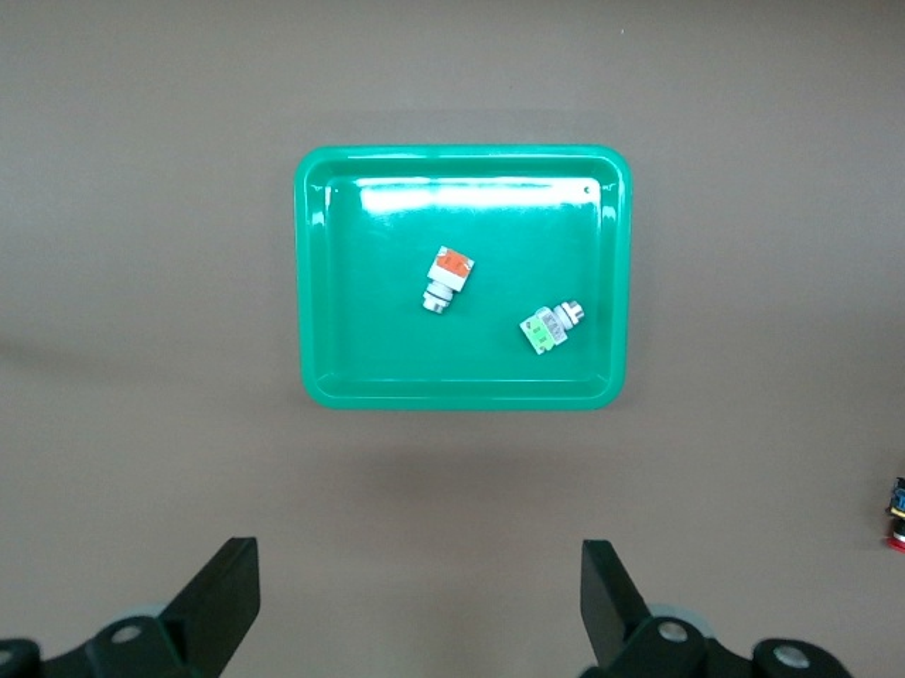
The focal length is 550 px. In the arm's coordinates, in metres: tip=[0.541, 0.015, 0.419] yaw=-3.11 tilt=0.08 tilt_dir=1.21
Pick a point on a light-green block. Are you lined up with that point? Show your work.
Light-green block: pixel (547, 325)
Where the gripper would land: (459, 339)
Gap right in the picture ≈ 0.090 m
Gap up in the picture ≈ 0.016 m
Picture right, in the arm's axes = (cos(yaw), sin(yaw)) = (cos(-3.11), sin(-3.11)) = (-1.000, -0.032)
Picture up, in the arm's axes = (-sin(yaw), cos(yaw)) = (0.032, -1.000)
Move = gap right × picture right + gap up × picture up = 0.090 × (-1.000, -0.032) + 0.016 × (0.032, -1.000) = (-0.089, -0.019) m
Target = tip + move = (0.541, 0.015) + (-0.089, -0.019) = (0.452, -0.004) m
Distance to move = √((-0.089)² + (-0.019)²) = 0.091 m
Lined up (within 0.02 m)? 0.091 ≥ 0.02, so no
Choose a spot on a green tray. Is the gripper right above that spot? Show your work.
Green tray: pixel (354, 283)
Where the gripper would land: (459, 339)
Gap right in the picture ≈ -0.110 m
Gap up in the picture ≈ 0.061 m
Picture right, in the arm's axes = (cos(yaw), sin(yaw)) = (cos(-3.11), sin(-3.11)) = (-1.000, -0.032)
Picture up, in the arm's axes = (-sin(yaw), cos(yaw)) = (0.032, -1.000)
Move = gap right × picture right + gap up × picture up = -0.110 × (-1.000, -0.032) + 0.061 × (0.032, -1.000) = (0.112, -0.057) m
Target = tip + move = (0.541, 0.015) + (0.112, -0.057) = (0.653, -0.042) m
Distance to move = √(0.112² + (-0.057)²) = 0.126 m
Lined up (within 0.02 m)? 0.126 ≥ 0.02, so no
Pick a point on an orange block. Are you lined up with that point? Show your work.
Orange block: pixel (447, 278)
Where the gripper would land: (459, 339)
Gap right in the picture ≈ -0.010 m
Gap up in the picture ≈ 0.064 m
Picture right, in the arm's axes = (cos(yaw), sin(yaw)) = (cos(-3.11), sin(-3.11)) = (-1.000, -0.032)
Picture up, in the arm's axes = (-sin(yaw), cos(yaw)) = (0.032, -1.000)
Move = gap right × picture right + gap up × picture up = -0.010 × (-1.000, -0.032) + 0.064 × (0.032, -1.000) = (0.012, -0.064) m
Target = tip + move = (0.541, 0.015) + (0.012, -0.064) = (0.553, -0.049) m
Distance to move = √(0.012² + (-0.064)²) = 0.065 m
Lined up (within 0.02 m)? 0.065 ≥ 0.02, so no
